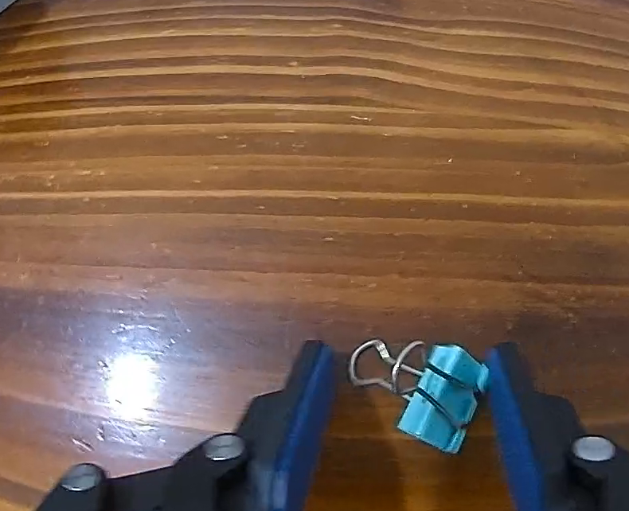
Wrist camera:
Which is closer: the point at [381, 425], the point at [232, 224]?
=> The point at [381, 425].
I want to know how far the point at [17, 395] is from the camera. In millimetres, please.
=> 132 millimetres.
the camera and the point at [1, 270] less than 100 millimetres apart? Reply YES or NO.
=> NO.
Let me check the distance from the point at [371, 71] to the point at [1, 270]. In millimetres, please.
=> 149 millimetres.
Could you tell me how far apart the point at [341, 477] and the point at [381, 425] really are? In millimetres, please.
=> 18 millimetres.
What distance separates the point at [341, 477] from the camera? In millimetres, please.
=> 120 millimetres.
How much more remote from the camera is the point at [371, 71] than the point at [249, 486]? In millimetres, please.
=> 88 millimetres.
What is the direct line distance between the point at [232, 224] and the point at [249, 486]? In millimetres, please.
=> 86 millimetres.
